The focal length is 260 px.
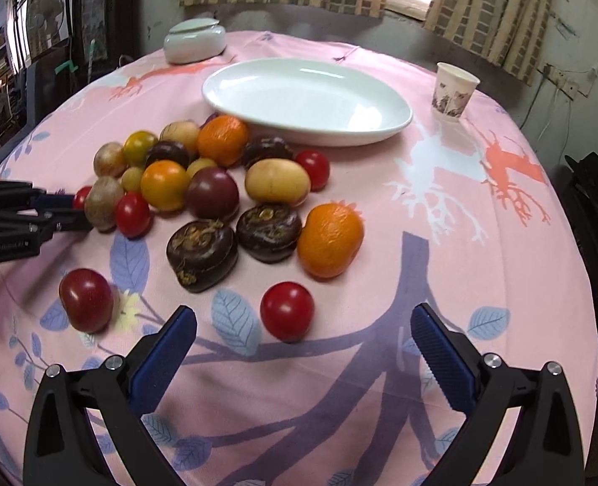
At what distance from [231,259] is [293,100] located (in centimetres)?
24.1

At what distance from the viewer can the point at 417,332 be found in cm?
10.5

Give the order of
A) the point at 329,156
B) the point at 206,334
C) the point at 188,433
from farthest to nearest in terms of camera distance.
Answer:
the point at 329,156 → the point at 206,334 → the point at 188,433

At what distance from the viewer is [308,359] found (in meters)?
0.14

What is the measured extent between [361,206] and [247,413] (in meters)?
0.17

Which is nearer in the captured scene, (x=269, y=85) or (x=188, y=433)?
(x=188, y=433)

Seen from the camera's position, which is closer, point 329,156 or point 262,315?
point 262,315

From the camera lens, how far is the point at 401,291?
6.49 inches

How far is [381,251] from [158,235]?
0.17 meters

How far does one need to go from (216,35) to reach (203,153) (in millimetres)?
397

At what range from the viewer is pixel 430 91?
1.258ft

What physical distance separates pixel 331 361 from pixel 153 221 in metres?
0.16

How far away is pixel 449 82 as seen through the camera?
10.92 inches

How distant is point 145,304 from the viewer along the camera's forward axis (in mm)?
143

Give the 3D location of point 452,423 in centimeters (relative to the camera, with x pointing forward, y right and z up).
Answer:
(11.0, 9.4, -11.4)

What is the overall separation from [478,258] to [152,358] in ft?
0.75

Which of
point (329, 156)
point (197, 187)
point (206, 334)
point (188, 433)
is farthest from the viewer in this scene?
point (329, 156)

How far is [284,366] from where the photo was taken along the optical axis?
133mm

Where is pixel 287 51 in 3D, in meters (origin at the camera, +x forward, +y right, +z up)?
(0.426, -0.025, 0.393)

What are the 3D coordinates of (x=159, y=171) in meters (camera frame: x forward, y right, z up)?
(0.163, -0.102, 0.051)

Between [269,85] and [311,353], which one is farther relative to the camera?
[269,85]

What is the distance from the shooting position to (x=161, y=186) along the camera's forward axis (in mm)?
161

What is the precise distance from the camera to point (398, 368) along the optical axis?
13.5 centimetres
